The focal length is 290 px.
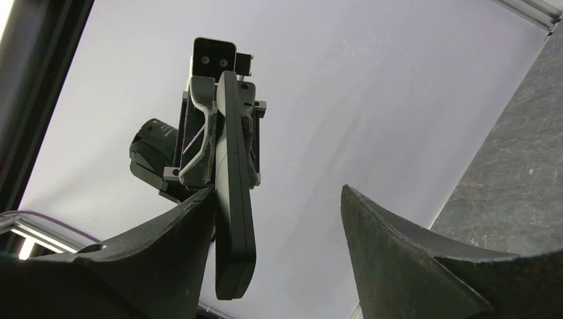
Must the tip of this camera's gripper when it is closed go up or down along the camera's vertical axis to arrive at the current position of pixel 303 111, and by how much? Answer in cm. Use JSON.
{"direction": "up", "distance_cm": 13.2}

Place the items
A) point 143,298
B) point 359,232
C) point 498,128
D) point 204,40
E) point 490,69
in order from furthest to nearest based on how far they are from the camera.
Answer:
point 490,69 > point 498,128 > point 204,40 > point 359,232 > point 143,298

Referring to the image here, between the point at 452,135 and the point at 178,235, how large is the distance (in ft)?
2.460

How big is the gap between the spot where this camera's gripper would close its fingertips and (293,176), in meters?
0.567

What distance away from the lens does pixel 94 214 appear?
0.746 metres

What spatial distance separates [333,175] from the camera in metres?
0.712

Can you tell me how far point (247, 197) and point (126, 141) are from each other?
2.302 feet

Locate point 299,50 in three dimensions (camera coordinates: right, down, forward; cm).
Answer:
(4.4, -25.6, 66.8)

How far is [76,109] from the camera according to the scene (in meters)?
0.703

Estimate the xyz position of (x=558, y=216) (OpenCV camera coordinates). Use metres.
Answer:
(0.387, 0.079, 0.397)

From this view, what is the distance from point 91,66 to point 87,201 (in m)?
0.343

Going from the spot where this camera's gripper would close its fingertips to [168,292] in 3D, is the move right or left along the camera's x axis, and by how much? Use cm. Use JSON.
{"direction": "left", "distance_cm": 3.3}

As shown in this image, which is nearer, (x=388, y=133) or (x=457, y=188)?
(x=457, y=188)

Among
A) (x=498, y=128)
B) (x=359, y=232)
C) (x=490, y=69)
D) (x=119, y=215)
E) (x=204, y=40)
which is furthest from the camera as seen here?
(x=119, y=215)

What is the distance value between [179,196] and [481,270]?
32.2 centimetres

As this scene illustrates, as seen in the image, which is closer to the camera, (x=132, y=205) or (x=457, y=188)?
(x=457, y=188)

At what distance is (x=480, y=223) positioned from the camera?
515 mm

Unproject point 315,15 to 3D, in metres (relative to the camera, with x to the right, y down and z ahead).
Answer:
(0.080, -0.331, 0.655)

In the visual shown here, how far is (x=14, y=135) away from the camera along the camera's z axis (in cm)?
170.0

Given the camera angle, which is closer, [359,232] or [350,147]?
[359,232]

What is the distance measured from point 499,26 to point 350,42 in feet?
1.112

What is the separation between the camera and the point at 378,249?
9.2 centimetres

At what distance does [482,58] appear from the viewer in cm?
65.9

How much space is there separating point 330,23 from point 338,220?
0.472m

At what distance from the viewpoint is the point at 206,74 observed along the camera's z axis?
29.1 centimetres

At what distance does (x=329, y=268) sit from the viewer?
751mm

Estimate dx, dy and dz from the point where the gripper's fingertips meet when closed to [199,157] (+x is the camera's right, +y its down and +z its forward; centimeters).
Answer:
(-5.2, -1.9, 3.9)
